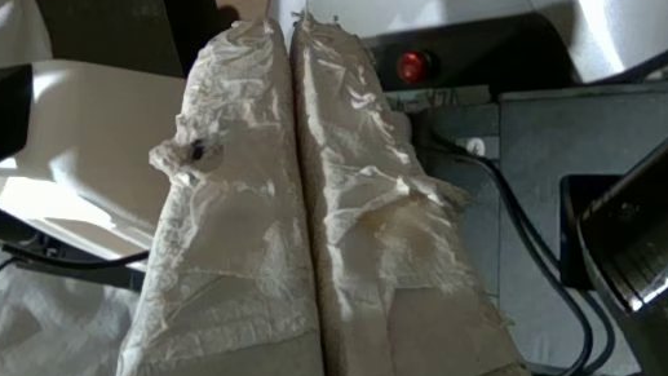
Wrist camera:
what is distance of the surface at x=284, y=150 to the camera
A: 4.5 cm B: 9.7 cm
B
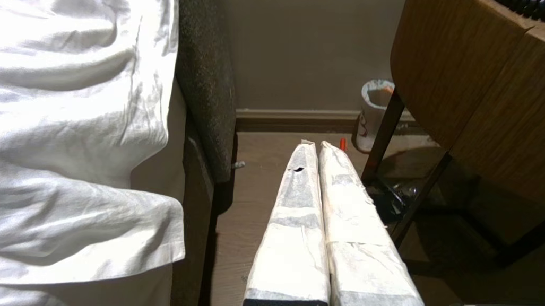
what is distance of the surface at x=208, y=77 to the camera
A: 14.7 cm B: 28.4 cm C: 55.0 cm
C
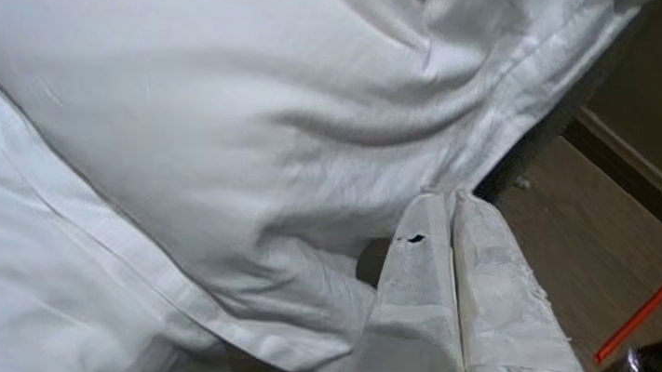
what is distance of the surface at x=235, y=219 to the camera
A: 27.3 cm B: 44.7 cm
A
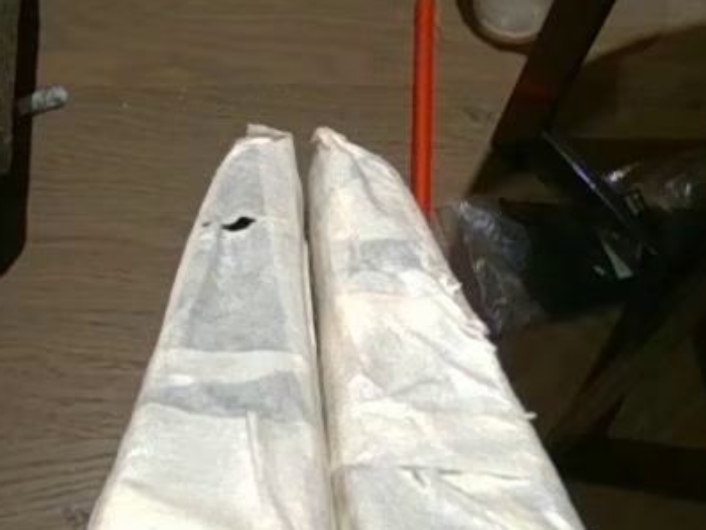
what is distance of the surface at x=609, y=29 to the camera
A: 61.7 cm B: 89.5 cm
B
